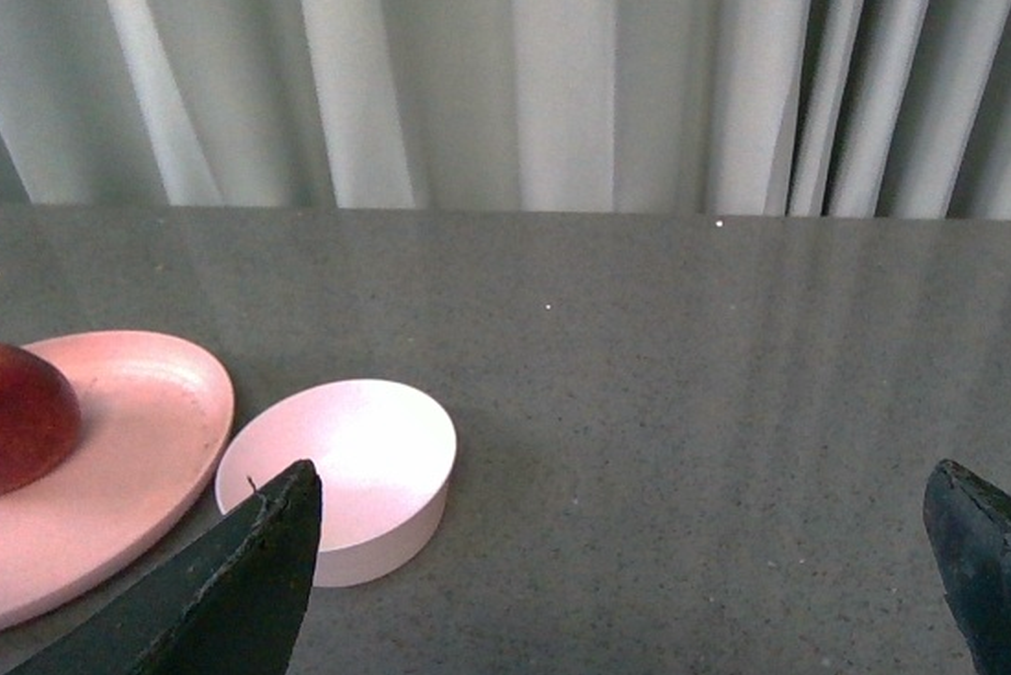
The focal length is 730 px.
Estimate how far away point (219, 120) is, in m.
0.692
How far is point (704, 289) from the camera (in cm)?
60.8
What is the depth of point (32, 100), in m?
0.703
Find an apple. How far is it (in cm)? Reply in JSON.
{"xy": [17, 416], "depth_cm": 39.9}
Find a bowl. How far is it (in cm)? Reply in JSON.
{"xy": [344, 477], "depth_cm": 42.2}
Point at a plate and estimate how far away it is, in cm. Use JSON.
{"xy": [138, 436], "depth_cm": 45.3}
